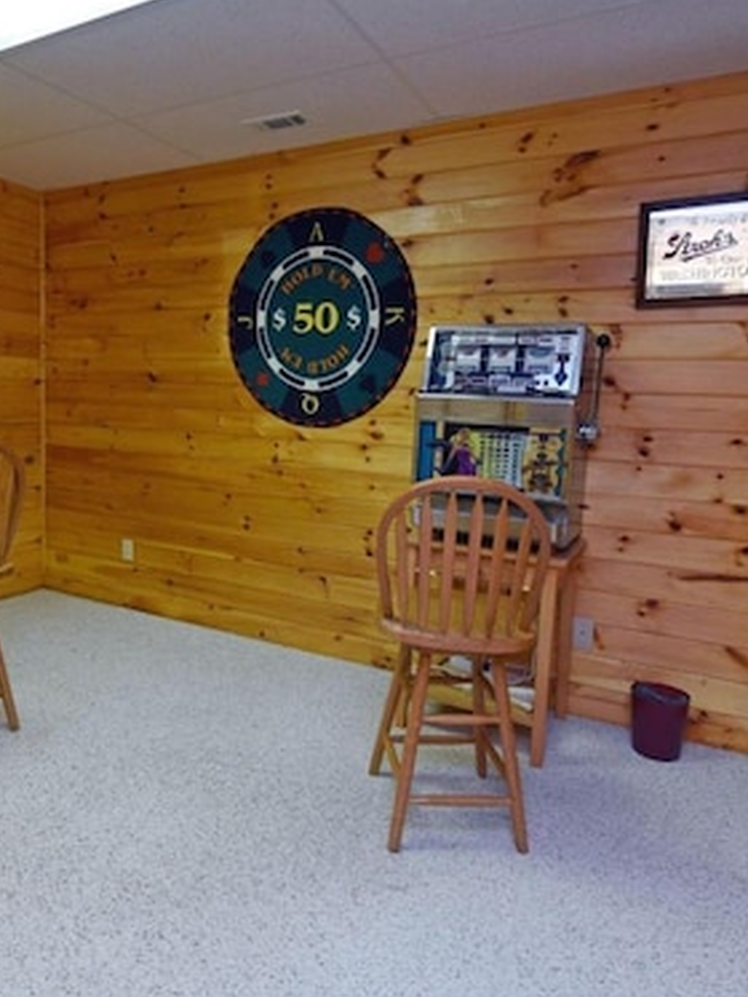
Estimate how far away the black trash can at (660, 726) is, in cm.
250.2
